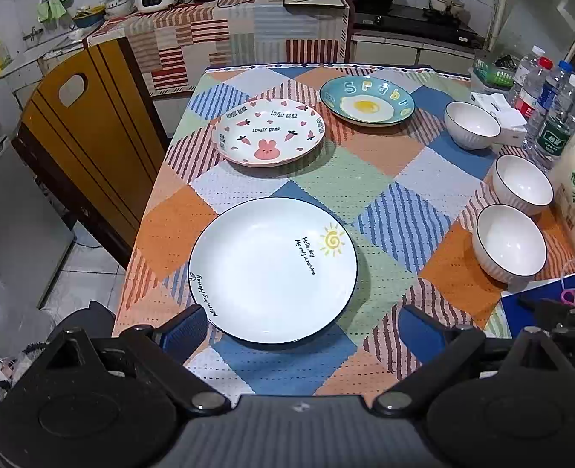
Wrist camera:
(1) How far is the sun plate at <272, 269> from me, looking through this camera (cm)? A rough figure will do. Digits only.
Solution: 40
(2) Determine whether the spot at <429, 377> is positioned farther from the camera than the spot at <376, 179>.
Solution: No.
(3) Need depth of the spot at <552, 128> from the camera. (in cm) A rough figure will do. Digits only.
Solution: 43
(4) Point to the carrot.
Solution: Carrot not found.
(5) Point to the patchwork cloth, then give the depth in cm.
Solution: <330, 171>, 52 cm
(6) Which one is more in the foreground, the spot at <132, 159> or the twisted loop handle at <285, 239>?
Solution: No twisted loop handle visible.
